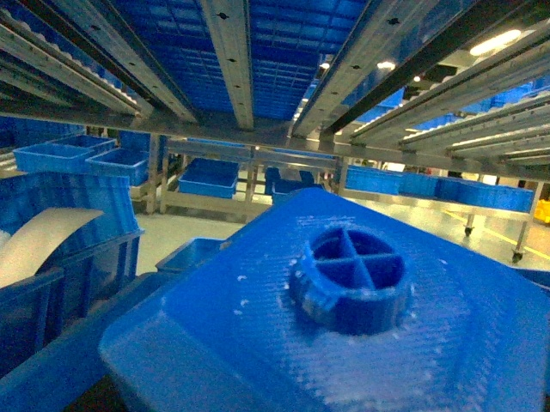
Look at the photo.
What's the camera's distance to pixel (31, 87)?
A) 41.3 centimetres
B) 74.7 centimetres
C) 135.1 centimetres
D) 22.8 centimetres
B
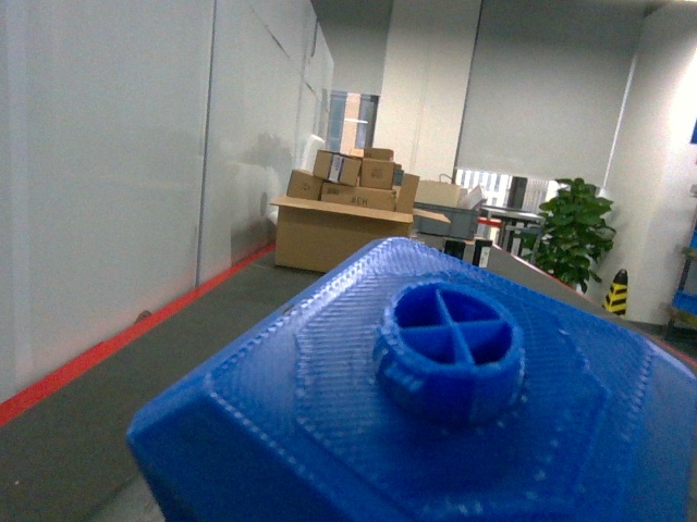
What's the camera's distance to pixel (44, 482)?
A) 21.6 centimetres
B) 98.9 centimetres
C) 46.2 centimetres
C
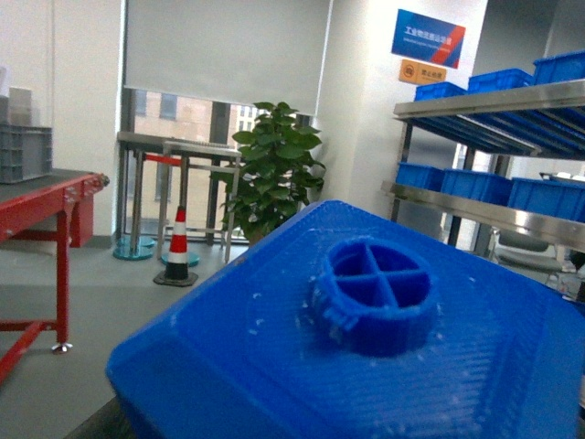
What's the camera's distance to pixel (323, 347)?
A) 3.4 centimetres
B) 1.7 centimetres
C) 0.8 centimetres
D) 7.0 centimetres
D
